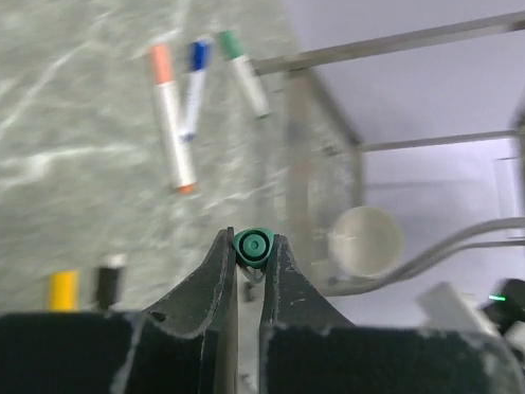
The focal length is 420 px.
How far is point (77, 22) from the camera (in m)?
0.267
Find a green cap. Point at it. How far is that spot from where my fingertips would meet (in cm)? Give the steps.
Where the fingertips would meet: pixel (259, 242), depth ≈ 14.9 cm
Green cap: pixel (231, 47), depth ≈ 45.9 cm
Forward = object depth − fingertip depth = 45.9 − 14.9 = 31.0 cm
Right of the fingertips ≈ -4.4 cm
Down from the fingertips ≈ -18.0 cm
Distance = √(forward² + right² + down²) = √(31.0² + (-4.4)² + (-18.0)²) = 36.1 cm
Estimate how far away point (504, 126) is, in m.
0.878
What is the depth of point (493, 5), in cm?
63.7
